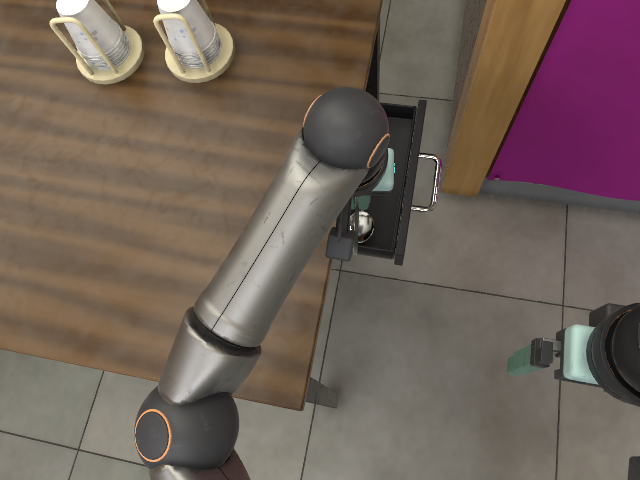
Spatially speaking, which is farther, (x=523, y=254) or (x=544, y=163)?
(x=523, y=254)

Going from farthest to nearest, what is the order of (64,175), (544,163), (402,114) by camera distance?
(544,163)
(402,114)
(64,175)

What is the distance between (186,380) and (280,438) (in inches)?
38.25

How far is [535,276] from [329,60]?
2.944 feet

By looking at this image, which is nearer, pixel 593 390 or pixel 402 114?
pixel 402 114

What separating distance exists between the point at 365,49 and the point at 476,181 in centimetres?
69.8

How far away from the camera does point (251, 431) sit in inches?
50.99

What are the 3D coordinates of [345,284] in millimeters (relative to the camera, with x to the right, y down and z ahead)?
(72, 125, 1400)

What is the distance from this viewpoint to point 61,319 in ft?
2.211

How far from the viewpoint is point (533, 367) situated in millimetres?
425

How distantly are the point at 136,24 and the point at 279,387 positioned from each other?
2.101 feet

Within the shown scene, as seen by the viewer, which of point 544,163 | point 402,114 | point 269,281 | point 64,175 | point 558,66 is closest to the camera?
point 269,281

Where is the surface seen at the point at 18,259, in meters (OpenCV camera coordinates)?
(-0.430, 0.028, 0.711)

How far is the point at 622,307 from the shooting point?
34.2 cm

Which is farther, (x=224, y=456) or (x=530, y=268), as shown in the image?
(x=530, y=268)

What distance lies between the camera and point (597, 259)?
1.350 m

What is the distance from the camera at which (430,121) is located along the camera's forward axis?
5.067ft

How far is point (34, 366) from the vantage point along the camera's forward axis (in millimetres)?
1415

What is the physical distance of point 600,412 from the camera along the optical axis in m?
1.225

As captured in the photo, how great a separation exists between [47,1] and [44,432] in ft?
3.564

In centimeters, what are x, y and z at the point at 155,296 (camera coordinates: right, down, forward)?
(-22.1, 7.6, 67.1)

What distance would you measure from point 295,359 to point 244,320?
0.244m

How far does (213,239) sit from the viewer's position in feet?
2.263
